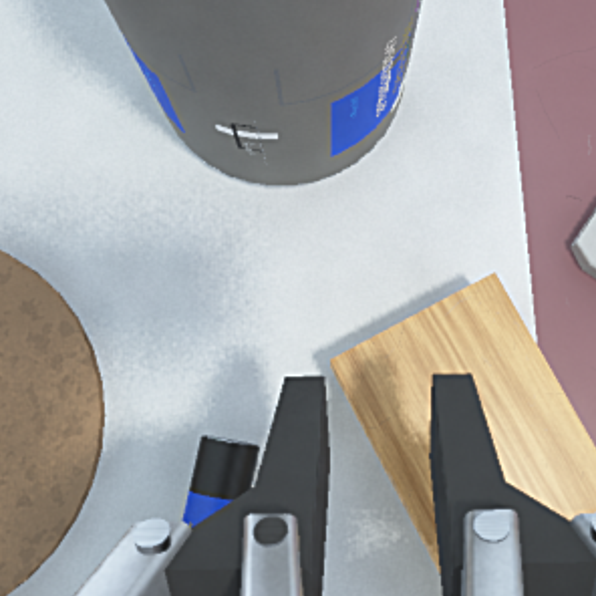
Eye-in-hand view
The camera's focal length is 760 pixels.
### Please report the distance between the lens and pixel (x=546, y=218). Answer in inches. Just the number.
7.9

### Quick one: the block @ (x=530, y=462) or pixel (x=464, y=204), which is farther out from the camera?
pixel (x=464, y=204)

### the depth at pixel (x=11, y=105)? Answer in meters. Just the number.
0.210

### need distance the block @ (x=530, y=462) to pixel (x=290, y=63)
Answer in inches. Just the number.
3.9

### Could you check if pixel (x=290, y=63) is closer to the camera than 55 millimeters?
No

